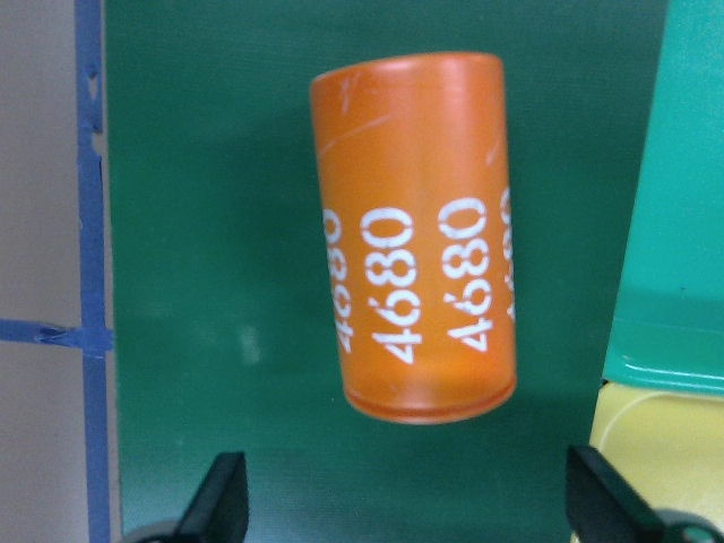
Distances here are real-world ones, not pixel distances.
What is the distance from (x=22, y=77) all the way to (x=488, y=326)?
204mm

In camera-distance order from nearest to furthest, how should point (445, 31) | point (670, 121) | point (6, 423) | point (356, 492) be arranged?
1. point (445, 31)
2. point (356, 492)
3. point (670, 121)
4. point (6, 423)

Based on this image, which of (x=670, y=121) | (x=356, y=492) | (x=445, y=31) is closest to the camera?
(x=445, y=31)

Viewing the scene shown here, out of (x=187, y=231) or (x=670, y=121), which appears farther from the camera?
(x=670, y=121)

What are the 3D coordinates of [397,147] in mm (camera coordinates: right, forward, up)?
(6, 112, 26)

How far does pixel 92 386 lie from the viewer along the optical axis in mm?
234

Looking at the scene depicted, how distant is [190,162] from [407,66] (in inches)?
2.74

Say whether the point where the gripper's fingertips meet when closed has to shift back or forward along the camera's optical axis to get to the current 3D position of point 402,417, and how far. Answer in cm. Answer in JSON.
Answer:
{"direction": "back", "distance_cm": 3.7}

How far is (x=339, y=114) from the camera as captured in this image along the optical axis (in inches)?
4.57

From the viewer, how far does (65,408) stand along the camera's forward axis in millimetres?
236

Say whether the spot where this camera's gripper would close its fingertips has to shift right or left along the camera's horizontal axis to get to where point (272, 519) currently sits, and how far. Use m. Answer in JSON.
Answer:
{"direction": "left", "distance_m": 0.042}

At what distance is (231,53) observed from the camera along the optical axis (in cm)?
14.0

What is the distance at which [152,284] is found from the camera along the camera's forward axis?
15.3cm

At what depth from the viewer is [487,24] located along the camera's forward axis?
14.1 cm

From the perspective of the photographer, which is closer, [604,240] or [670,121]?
[604,240]

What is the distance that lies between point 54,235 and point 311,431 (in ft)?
0.464

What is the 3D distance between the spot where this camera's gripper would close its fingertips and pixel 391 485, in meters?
0.015

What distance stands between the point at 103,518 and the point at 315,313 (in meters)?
0.179

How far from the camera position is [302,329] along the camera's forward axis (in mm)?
158

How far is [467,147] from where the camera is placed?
11.5 cm

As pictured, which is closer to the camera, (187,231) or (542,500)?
(187,231)

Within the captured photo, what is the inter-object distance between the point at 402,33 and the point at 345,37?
1.5cm

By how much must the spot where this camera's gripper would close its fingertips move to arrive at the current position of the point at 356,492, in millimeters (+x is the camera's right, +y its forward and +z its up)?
(-15, 11, -13)

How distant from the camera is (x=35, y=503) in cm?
24.6

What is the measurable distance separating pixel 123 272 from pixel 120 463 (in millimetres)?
62

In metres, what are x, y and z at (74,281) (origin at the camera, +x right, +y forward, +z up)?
(-0.126, 0.223, -0.006)

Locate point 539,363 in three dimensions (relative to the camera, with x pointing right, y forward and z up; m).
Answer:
(0.053, 0.162, -0.030)
